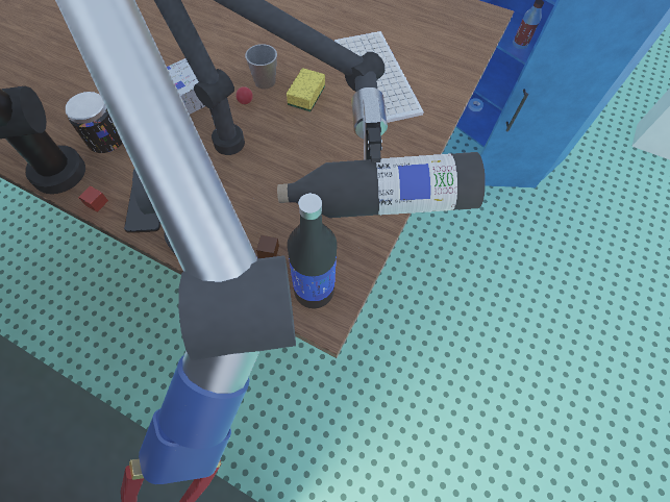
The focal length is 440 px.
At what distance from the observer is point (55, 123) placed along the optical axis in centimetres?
99.8

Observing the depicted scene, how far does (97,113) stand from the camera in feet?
2.867

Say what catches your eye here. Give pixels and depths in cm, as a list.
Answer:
- bottle (312,255): 63.3 cm
- cup (263,72): 100.7 cm
- cube (268,247): 83.0 cm

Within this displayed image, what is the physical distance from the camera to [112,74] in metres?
0.356

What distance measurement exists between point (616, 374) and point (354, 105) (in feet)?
4.542

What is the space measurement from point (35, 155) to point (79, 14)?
60.4 centimetres

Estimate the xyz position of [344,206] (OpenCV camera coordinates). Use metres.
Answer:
(0.014, -0.067, 0.661)

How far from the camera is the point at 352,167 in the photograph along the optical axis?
2.159ft

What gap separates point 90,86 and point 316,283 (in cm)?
81.1

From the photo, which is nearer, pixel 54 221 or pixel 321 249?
pixel 321 249

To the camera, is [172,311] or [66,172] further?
[172,311]

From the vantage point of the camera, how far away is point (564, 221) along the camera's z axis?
5.918 feet

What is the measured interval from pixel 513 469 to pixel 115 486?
47.23 inches

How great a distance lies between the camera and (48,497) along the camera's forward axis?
0.465 metres

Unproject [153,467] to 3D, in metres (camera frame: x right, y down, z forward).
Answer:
(-0.166, 0.198, 0.406)

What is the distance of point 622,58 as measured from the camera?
50.46 inches

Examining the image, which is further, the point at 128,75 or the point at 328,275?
the point at 328,275

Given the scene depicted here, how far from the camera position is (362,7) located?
1213 millimetres
